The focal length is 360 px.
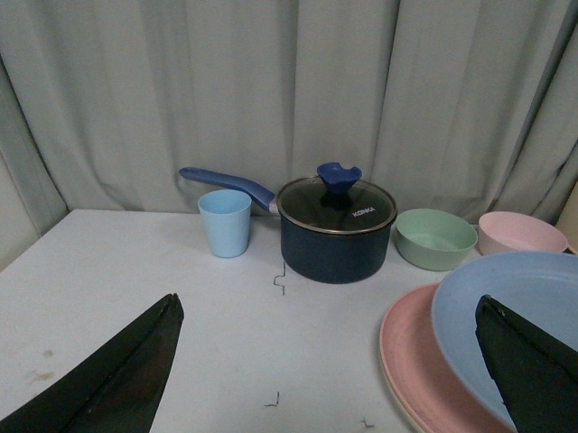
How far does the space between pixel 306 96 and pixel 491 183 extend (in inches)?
13.17

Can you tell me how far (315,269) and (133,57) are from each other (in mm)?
383

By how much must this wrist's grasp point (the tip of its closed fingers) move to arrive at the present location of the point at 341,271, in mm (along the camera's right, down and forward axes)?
(62, 45, 386)

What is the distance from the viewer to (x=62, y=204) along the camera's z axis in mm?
651

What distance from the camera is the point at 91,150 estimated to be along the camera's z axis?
58.7cm

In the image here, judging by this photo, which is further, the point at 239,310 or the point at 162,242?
the point at 162,242

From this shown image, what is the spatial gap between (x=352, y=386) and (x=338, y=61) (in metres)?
0.398

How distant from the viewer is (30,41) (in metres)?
0.478

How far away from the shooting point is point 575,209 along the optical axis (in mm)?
567

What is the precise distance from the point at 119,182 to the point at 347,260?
41.8cm

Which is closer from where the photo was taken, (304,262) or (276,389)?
(276,389)

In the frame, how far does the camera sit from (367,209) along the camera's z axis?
48.4 centimetres

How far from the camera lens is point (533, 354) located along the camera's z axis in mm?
79

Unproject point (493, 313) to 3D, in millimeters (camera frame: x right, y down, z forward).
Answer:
(53, 24, 93)

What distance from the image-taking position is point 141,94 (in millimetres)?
518

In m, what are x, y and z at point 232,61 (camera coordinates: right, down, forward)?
(-0.077, -0.218, 0.488)

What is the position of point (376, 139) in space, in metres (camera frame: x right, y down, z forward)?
(0.132, -0.125, 0.545)

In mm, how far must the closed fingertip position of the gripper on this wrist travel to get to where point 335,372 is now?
309

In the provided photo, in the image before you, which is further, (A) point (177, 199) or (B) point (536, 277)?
(A) point (177, 199)

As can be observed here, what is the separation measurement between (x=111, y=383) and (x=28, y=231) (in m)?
0.635

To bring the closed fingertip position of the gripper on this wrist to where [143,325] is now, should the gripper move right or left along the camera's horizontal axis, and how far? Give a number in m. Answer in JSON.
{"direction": "left", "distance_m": 0.043}

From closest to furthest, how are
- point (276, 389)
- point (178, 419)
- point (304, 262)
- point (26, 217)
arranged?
1. point (178, 419)
2. point (276, 389)
3. point (304, 262)
4. point (26, 217)

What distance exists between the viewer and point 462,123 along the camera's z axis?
0.536m

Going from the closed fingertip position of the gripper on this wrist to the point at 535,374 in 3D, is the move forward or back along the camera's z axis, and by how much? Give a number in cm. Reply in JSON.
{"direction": "back", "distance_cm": 2.3}

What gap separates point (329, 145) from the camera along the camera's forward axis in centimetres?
55.2

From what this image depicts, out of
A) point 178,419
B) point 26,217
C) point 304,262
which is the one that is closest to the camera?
point 178,419

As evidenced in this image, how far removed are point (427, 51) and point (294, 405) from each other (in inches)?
17.79
